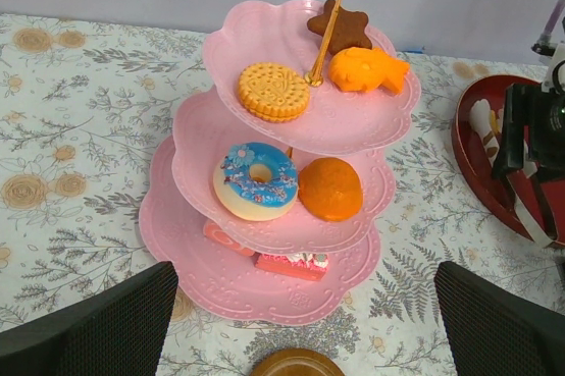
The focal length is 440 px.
Would the orange bun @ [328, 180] have a bigger row number than the brown star cookie in an image array where row 0 is the top?
Options: yes | no
Answer: yes
Someone faces the lens and wants the blue-iced doughnut. Starting from the orange fish, which way should they reach, their right or left?
Options: left | right
Answer: right
Switching this landscape shot to portrait by rotating it 90 degrees to the right, is the blue-iced doughnut below or above the orange fish?
Options: below | above
Answer: above
If the photo is rotated 90 degrees clockwise, which ends up farther left: the blue-iced doughnut or the brown star cookie?
Options: the blue-iced doughnut | the brown star cookie
Answer: the blue-iced doughnut
